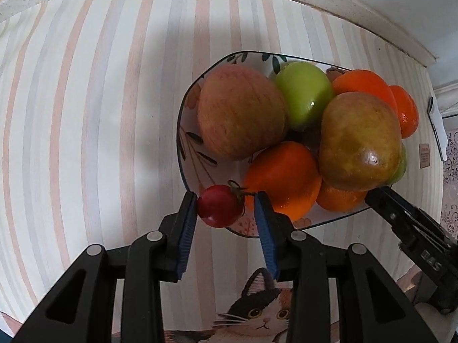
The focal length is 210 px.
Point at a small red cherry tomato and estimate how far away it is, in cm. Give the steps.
Position in the image: (221, 206)
Opposite edges: (203, 191), (235, 221)
Span in the image = √((235 − 203)² + (221 − 191)²) = 44 px
Real span ≈ 2.5 cm
Distance from the camera = focal length × real span ÷ span in the image = 210 × 2.5 ÷ 44 = 11.9 cm
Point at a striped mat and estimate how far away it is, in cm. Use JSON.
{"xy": [72, 117], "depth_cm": 15.2}
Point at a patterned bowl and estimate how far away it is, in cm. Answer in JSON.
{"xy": [189, 103], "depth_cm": 15.0}
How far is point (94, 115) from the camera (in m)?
0.157
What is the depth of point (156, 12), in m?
0.179
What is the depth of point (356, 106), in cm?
9.9
